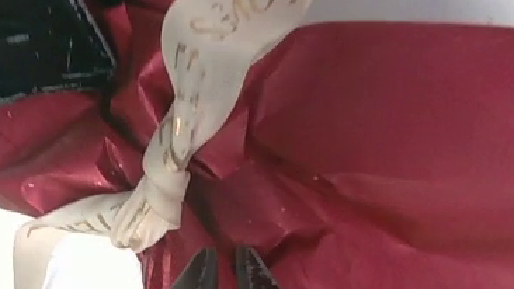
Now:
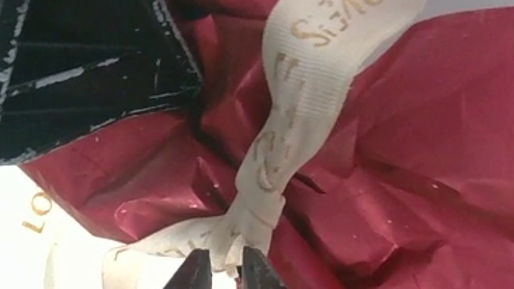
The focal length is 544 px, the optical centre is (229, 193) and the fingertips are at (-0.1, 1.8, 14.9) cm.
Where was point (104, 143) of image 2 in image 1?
[16, 119]
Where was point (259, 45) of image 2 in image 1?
[158, 37]
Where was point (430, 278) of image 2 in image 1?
[315, 263]
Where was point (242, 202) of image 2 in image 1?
[149, 183]
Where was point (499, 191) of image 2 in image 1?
[370, 186]
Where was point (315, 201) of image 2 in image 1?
[211, 186]
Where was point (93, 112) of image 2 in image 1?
[2, 86]
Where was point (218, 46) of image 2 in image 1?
[130, 34]
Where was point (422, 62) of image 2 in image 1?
[304, 64]
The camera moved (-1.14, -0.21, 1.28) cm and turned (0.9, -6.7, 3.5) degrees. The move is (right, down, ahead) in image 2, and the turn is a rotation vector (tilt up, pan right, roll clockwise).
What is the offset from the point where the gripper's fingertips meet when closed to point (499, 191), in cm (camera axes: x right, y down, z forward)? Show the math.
Match in image 1: (370, 186)
Lens distortion: small
With the camera's turn undone = (370, 186) rotated by (-0.9, 6.7, -3.5) degrees = (440, 184)
Parallax in x = 440 - 499 = -59 px
Pixels from centre = 440 - 229 = 211 px
Depth = (focal length · move right - pixels from centre · move ahead) / parallax = (544 · (-1.14) - 211 · 1.28) / (-59) = (-620.16 - 270.08) / (-59) = -890.24 / (-59) = 15.1 cm
Right of the camera = (x - centre x) · depth / focal length = (499 - 229) · 15.1 / 544 = 7.5 cm
Down from the camera = (y - centre y) · depth / focal length = (191 - 193) · 15.1 / 544 = -0.1 cm
From the fingertips = (right, down, depth) - fingertips = (7.5, -0.1, 15.1) - (-0.1, 1.8, 14.9) = (7.6, -1.9, 0.2) cm
Would closing now pinch that exact spot? no
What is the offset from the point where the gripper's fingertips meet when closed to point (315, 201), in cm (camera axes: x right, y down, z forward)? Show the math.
Match in image 1: (211, 186)
Lens distortion: small
With the camera's turn undone = (211, 186) rotated by (-0.9, 6.7, -3.5) degrees = (275, 194)
Parallax in x = 275 - 315 = -40 px
Pixels from centre = 275 - 229 = 46 px
Depth = (focal length · move right - pixels from centre · move ahead) / parallax = (544 · (-1.14) - 46 · 1.28) / (-40) = (-620.16 - 58.88) / (-40) = -679.04 / (-40) = 17.0 cm
Right of the camera = (x - centre x) · depth / focal length = (315 - 229) · 17.0 / 544 = 2.7 cm
Down from the camera = (y - centre y) · depth / focal length = (201 - 193) · 17.0 / 544 = 0.2 cm
From the fingertips = (right, down, depth) - fingertips = (2.7, 0.2, 17.0) - (-0.1, 1.8, 14.9) = (2.8, -1.6, 2.1) cm
Would closing now pinch that exact spot? no
